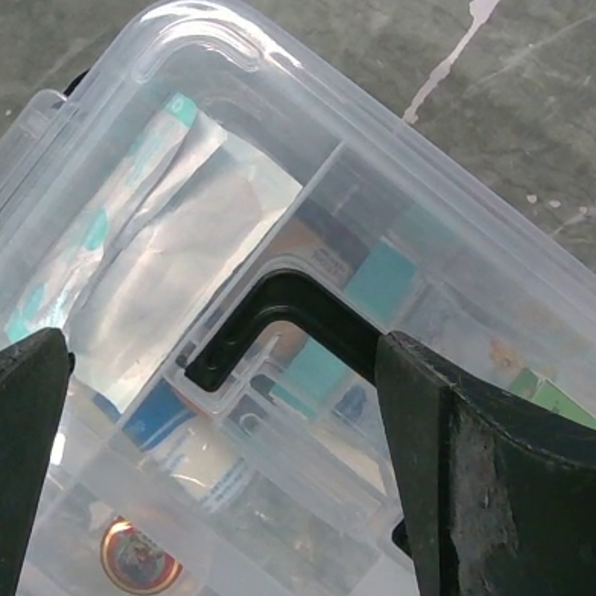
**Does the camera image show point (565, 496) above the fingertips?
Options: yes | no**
no

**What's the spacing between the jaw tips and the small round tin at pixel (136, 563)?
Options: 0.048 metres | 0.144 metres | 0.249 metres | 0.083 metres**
0.083 metres

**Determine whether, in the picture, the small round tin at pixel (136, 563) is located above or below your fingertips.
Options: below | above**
below

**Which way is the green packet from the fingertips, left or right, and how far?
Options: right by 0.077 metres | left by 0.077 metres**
right by 0.077 metres

